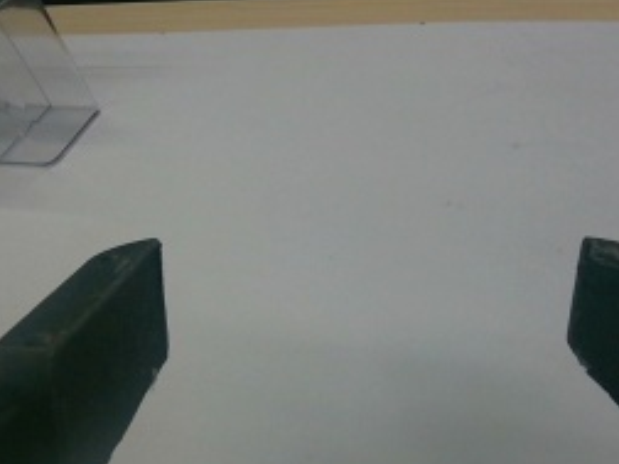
Query: Relative to the point at (418, 418), how far back does the point at (185, 101) sit? A rough figure will do.
Result: 0.16 m
Query: Say the depth of the point at (401, 207). A rough figure will do.
Result: 0.25 m
Query: Estimate depth: the point at (448, 254). A rough figure will do.
Result: 0.22 m
Query: farther from camera: the point at (536, 413) or the point at (558, 295)?
Result: the point at (558, 295)
Query: Give me the direct distance from the point at (148, 8) to the point at (418, 418). A rough figure will do.
Result: 0.46 m
Query: From the camera, how far is the point at (148, 8)? A rough figure will do.
Result: 0.50 m
